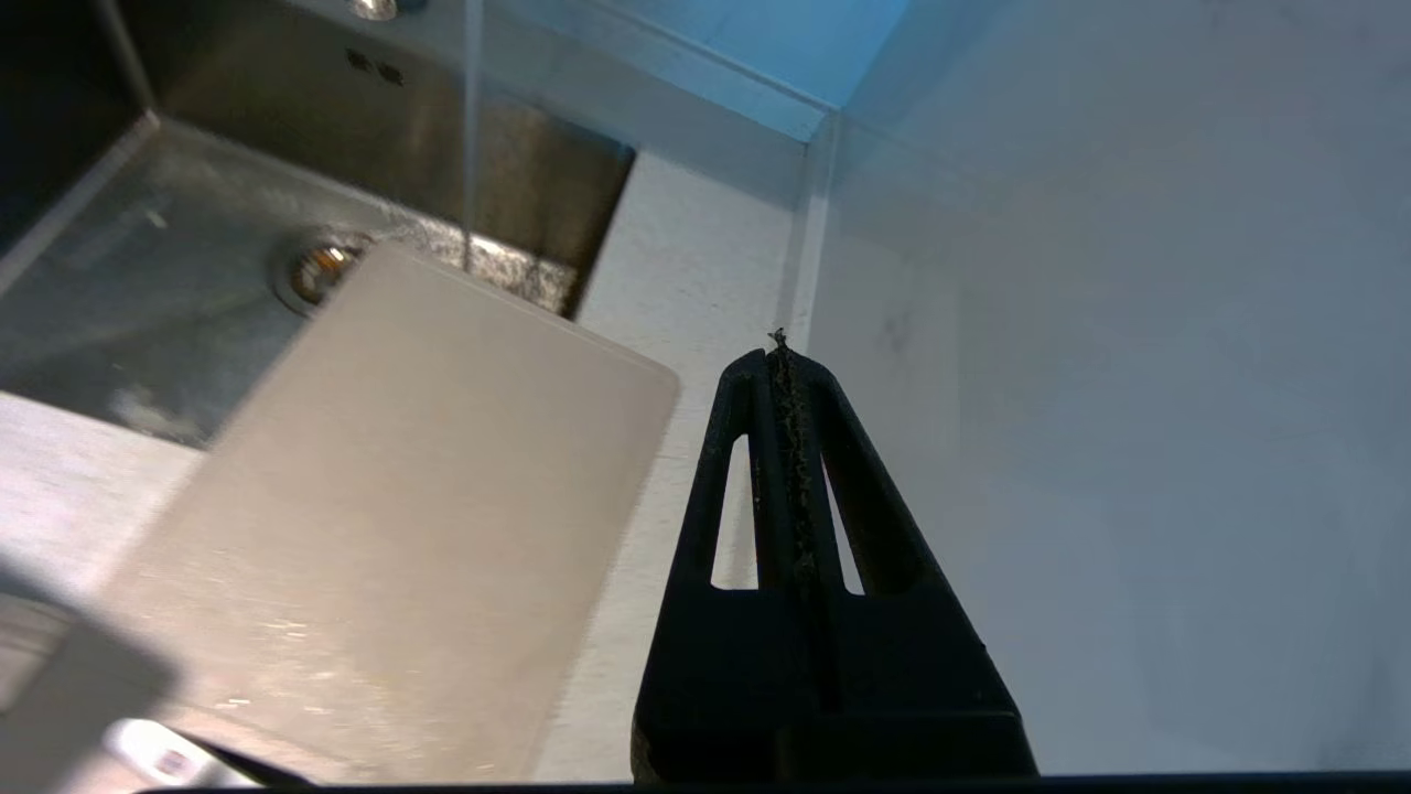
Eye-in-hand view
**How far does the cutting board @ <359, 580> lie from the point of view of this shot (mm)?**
The cutting board @ <359, 580> sits about 419 mm away.

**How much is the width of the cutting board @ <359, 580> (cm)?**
It's about 24.8 cm across.

